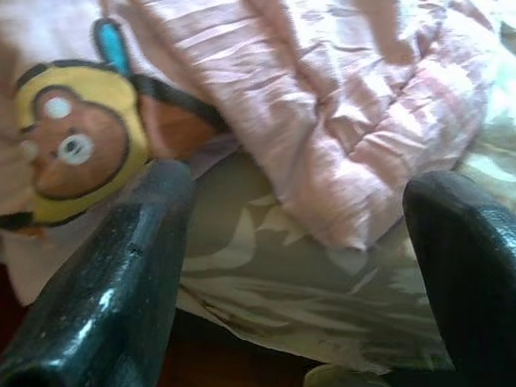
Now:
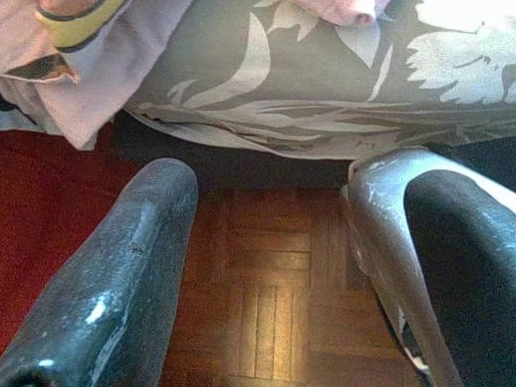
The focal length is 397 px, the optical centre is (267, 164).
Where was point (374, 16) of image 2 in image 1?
[363, 249]
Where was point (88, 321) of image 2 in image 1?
on the gripper
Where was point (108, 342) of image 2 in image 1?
on the gripper
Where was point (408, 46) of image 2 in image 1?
[392, 276]
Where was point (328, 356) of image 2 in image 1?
out of view
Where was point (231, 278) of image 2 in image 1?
out of view
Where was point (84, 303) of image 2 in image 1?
on the gripper
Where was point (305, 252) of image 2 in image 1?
out of view
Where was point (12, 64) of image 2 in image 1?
out of view
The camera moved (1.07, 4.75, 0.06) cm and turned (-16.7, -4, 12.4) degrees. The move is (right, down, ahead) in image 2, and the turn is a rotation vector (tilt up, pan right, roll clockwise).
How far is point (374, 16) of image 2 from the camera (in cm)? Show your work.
Same point in image 1: (363, 249)
Lens distortion: small
With the camera's turn undone = (363, 249) rotated by (16.7, 4, -12.4) degrees = (395, 108)
Shift in y = 108 - 16 = 92 px
Pixels from centre = 108 - 164 = -56 px
Depth = (focal length * move down - pixels from centre * move ahead) / shift = (397 * 4.75 - (-56) * 0.06) / 92 = (1885.75 - (-3.36)) / 92 = 1889.11 / 92 = 20.5 cm
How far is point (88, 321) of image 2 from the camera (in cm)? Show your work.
Same point in image 1: it moves with the camera, so can't triangulate
Depth ~ 5.3 cm
